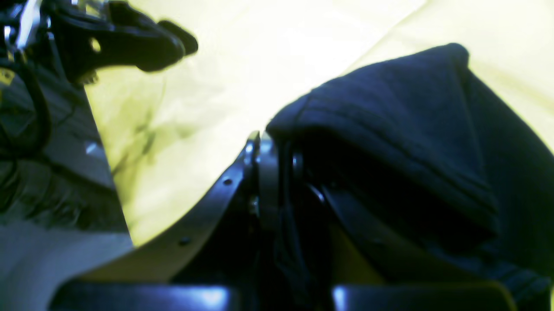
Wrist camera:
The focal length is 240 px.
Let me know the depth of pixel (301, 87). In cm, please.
28.9 centimeters
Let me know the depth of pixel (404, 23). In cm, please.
28.9 centimeters
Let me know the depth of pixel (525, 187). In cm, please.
16.1 centimeters
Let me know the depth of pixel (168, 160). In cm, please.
29.7 centimeters
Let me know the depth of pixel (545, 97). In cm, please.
20.4 centimeters
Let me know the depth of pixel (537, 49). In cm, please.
22.6 centimeters
